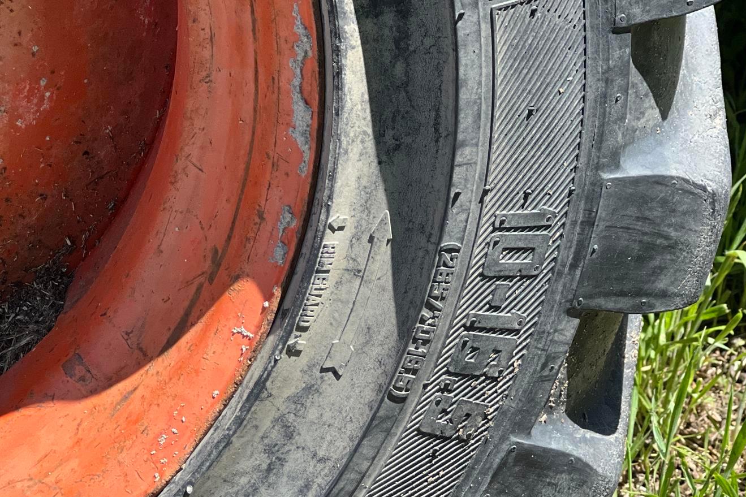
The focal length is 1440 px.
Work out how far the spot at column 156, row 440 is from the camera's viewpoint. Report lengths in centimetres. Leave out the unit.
65.3
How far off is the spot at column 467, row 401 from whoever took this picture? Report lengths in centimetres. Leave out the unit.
61.4
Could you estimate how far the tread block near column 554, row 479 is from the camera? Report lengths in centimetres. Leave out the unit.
62.8
